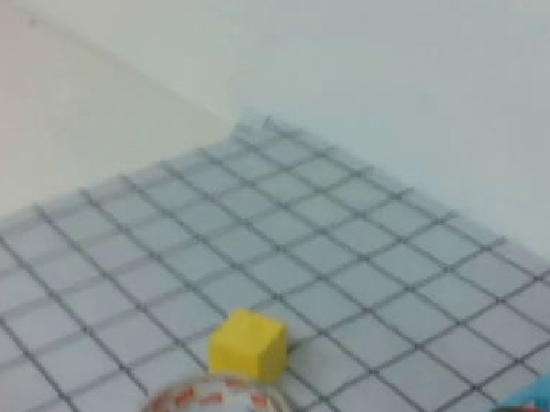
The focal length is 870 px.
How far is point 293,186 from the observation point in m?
0.689

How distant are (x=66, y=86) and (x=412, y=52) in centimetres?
38.5

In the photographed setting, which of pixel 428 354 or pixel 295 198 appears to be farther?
pixel 295 198

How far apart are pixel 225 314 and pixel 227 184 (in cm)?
15.9

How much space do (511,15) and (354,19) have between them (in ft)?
0.432

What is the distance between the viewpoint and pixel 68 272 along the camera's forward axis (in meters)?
0.593

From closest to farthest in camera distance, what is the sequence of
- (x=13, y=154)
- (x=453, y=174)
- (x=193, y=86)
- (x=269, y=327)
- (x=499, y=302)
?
(x=269, y=327) → (x=499, y=302) → (x=453, y=174) → (x=13, y=154) → (x=193, y=86)

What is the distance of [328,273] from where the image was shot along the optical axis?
0.591 m

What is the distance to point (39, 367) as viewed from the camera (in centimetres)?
51.6

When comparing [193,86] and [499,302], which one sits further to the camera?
[193,86]

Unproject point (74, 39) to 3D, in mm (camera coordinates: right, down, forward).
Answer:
(-217, -180, 963)

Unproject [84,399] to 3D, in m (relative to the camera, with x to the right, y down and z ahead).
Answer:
(-0.107, 0.109, 0.494)

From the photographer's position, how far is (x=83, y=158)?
746 millimetres

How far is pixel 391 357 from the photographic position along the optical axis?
522mm

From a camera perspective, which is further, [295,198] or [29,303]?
[295,198]

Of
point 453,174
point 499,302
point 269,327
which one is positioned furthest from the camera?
point 453,174

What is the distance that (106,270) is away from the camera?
0.595 metres

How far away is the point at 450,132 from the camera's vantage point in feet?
2.106

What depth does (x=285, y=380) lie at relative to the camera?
19.81 inches

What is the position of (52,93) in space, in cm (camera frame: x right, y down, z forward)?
(-21.4, -10.8, 85.5)

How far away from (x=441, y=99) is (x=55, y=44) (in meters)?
0.494

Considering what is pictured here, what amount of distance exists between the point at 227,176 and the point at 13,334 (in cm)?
22.8

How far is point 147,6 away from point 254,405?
0.497m
